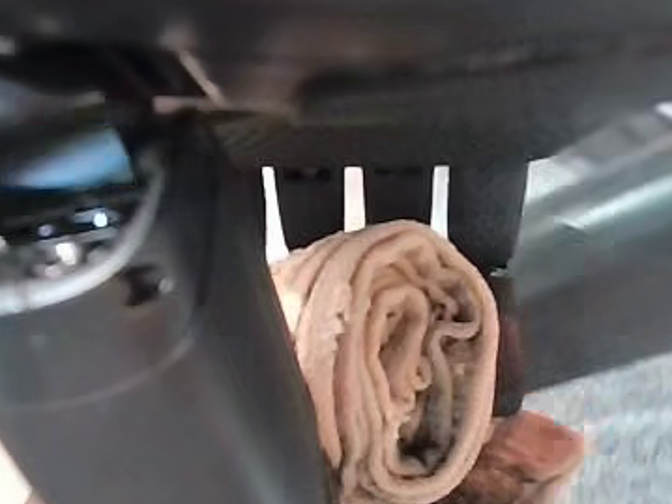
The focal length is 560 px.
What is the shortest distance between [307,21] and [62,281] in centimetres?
3.5

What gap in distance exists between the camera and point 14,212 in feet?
0.21

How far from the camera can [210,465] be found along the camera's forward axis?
0.233 ft

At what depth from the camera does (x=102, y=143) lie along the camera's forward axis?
61mm

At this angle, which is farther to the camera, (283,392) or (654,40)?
(283,392)

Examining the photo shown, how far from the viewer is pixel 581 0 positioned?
52 mm

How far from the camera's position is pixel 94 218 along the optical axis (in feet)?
0.20

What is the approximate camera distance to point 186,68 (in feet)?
0.19

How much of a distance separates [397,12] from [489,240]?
0.230ft

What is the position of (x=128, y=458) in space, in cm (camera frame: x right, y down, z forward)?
(-2.6, 2.6, 6.8)

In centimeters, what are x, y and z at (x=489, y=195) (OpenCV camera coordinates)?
(2.9, -1.0, 10.8)

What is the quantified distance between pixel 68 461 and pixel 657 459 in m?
0.49

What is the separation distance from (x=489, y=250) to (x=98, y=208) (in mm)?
78

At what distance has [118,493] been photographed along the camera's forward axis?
0.230 feet

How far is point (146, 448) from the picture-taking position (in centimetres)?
6.8
